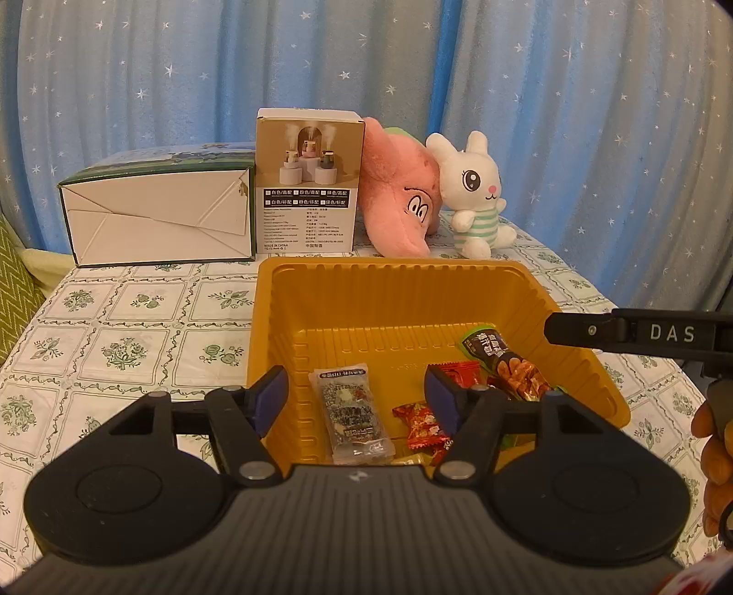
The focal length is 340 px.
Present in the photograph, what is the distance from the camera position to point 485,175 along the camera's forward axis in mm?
443

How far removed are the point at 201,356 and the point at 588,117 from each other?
0.89 meters

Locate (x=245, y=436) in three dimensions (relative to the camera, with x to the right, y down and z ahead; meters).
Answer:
(-0.026, 0.034, 0.072)

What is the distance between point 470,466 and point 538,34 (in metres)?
0.82

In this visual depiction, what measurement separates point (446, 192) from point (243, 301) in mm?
303

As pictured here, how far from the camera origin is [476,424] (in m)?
0.08

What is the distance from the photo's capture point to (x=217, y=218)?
1.279ft

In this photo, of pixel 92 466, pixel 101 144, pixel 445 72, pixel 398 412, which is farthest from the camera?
pixel 101 144

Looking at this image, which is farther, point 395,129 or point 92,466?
point 395,129

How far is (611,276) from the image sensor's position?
0.85 m

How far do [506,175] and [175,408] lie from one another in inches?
31.23

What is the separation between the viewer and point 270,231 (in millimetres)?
440

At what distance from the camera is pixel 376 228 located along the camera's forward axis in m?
0.45

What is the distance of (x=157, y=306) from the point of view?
330 mm

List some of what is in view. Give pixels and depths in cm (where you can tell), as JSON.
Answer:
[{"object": "yellow tray", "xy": [393, 293], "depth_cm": 32.6}, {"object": "box", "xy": [309, 182], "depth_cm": 41.4}, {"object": "clear-wrapped bar", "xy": [350, 414]}]

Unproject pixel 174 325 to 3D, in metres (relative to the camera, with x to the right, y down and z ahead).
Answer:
(-0.186, 0.036, 0.311)

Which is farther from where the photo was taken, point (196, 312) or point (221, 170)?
point (221, 170)

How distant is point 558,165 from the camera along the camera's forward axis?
26.78 inches
